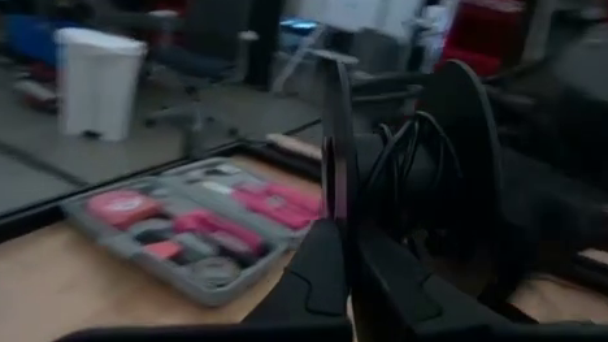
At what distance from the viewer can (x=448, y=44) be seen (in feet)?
5.914

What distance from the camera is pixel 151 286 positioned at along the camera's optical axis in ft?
1.218

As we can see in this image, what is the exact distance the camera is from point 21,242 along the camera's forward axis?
38.4 cm

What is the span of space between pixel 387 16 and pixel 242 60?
1.873m

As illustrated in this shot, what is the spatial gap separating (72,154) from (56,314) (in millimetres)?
2296

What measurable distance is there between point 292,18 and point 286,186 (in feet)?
14.647

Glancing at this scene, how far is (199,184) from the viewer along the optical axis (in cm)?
53.8

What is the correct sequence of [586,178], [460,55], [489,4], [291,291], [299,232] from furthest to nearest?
[460,55] > [489,4] > [299,232] > [586,178] > [291,291]

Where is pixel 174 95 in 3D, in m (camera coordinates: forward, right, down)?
(3.691, -1.129, -0.660)

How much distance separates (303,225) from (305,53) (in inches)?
175.03

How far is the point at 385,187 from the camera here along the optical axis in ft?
0.395

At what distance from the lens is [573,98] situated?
0.651 ft

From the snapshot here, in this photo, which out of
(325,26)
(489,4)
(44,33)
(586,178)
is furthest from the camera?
(325,26)

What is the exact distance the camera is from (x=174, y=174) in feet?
1.778

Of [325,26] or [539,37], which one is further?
[325,26]

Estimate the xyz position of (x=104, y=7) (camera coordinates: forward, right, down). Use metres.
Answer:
(3.271, -1.552, -1.275)

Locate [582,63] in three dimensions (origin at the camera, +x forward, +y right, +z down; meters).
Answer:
(0.208, 0.142, -0.055)

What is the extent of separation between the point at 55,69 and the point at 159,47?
698 mm

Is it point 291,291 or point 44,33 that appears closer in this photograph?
point 291,291

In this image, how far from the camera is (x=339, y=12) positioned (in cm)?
447.5

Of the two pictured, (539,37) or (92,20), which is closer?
(539,37)

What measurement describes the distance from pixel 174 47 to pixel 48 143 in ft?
3.948

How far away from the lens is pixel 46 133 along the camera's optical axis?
2.508m
